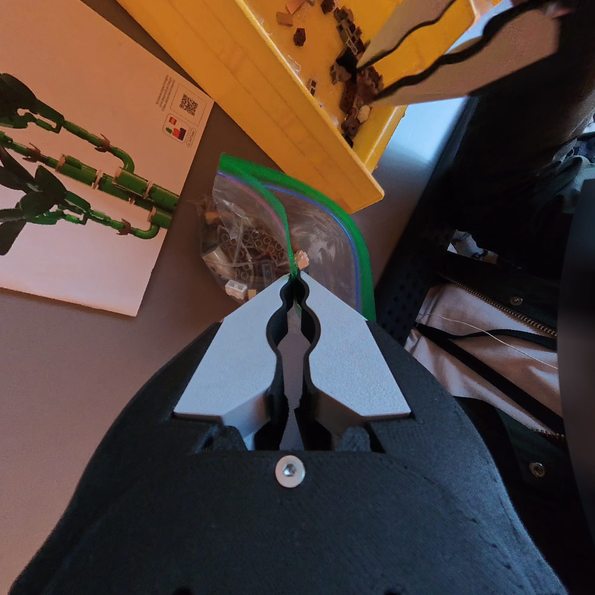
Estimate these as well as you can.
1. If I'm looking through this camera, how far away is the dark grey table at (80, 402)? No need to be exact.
Along the camera's viewing axis, the dark grey table at (80, 402) is 19 centimeters out.
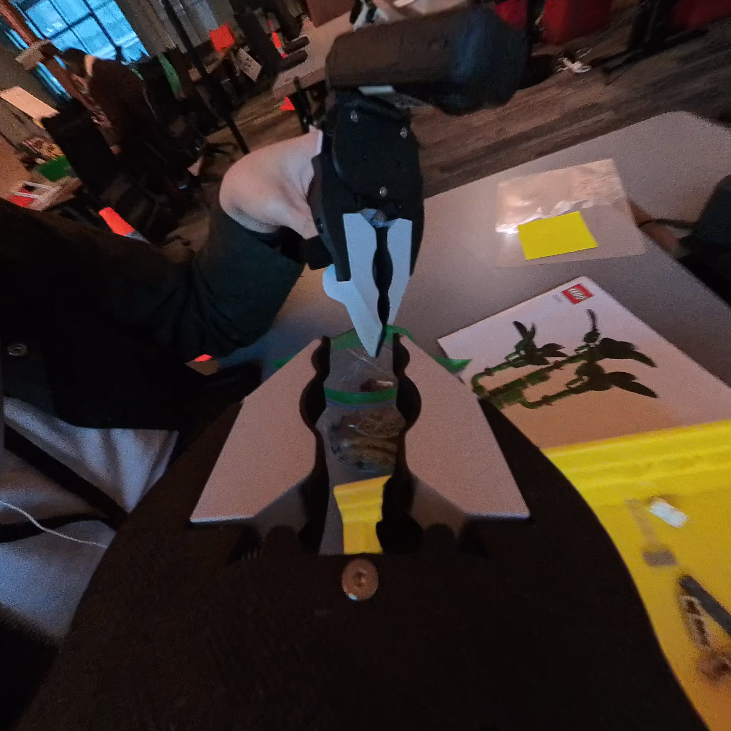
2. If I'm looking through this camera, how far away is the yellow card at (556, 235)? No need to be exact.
Along the camera's viewing axis, the yellow card at (556, 235) is 40 centimeters out.
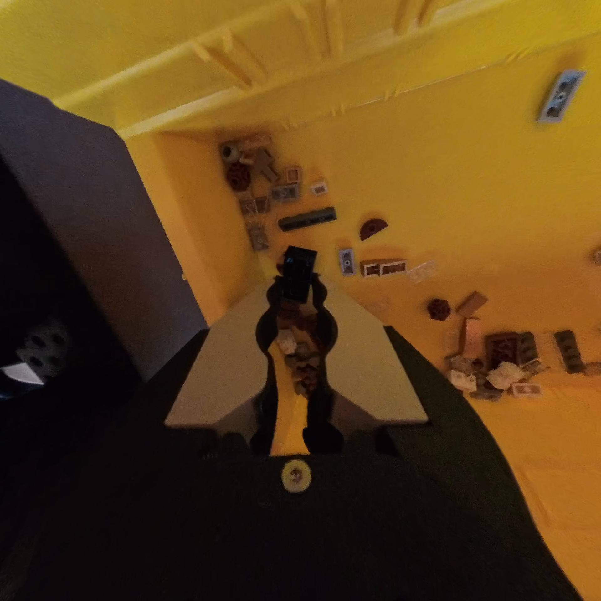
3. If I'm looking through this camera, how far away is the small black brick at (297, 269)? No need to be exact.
Along the camera's viewing axis, the small black brick at (297, 269) is 15 centimeters out.
